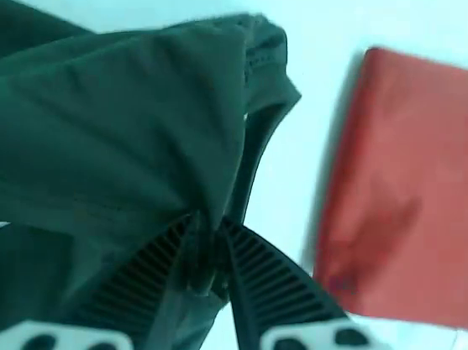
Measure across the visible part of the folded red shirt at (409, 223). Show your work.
True size ≈ 13.1 cm
Endpoints: (394, 318), (435, 62)
Size in pixels = √((435 - 394)² + (318 - 62)²) = 259 px
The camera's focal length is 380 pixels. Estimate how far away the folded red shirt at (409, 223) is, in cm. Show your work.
Depth = focal length · true size / size in pixels = 380 · 13.1 / 259 = 19.2 cm
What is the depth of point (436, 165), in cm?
19.1
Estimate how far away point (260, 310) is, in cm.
8.7
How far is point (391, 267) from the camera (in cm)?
19.1
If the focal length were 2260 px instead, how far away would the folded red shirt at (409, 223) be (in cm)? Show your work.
Depth = focal length · true size / size in pixels = 2260 · 13.1 / 259 = 114.3 cm
